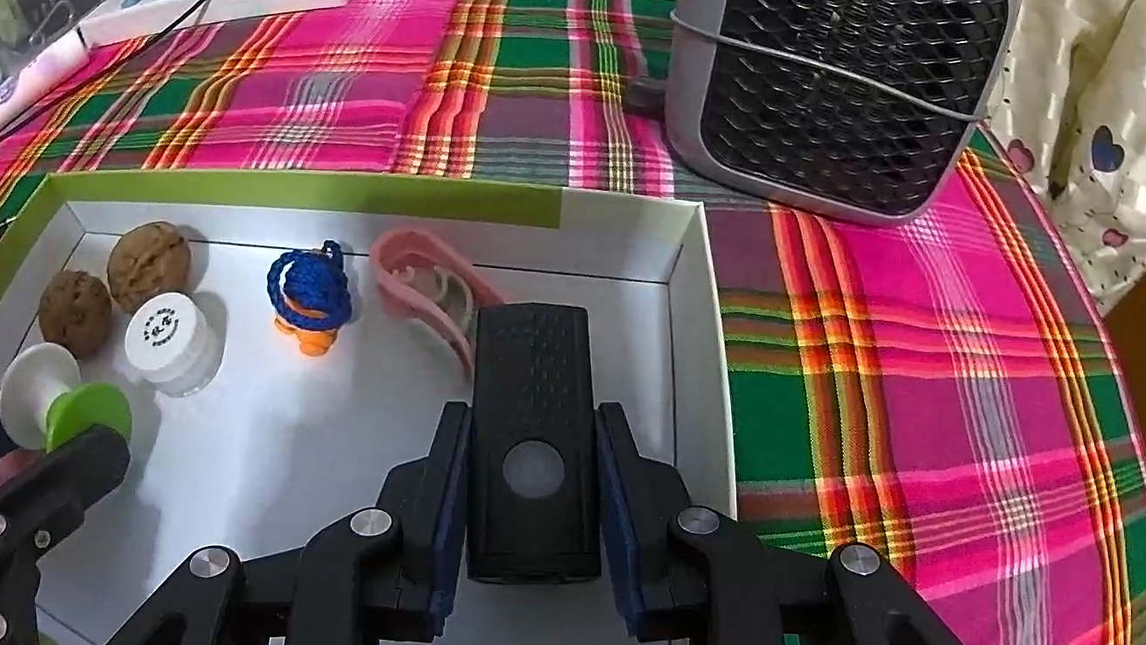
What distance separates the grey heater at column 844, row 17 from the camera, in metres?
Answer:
The grey heater at column 844, row 17 sits about 0.124m away.
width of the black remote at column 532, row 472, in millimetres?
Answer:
Best guess: 25mm.
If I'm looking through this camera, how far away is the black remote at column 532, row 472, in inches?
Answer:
Approximately 4.1in.
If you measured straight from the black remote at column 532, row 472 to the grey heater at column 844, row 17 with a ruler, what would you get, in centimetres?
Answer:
Looks like 15.0cm.
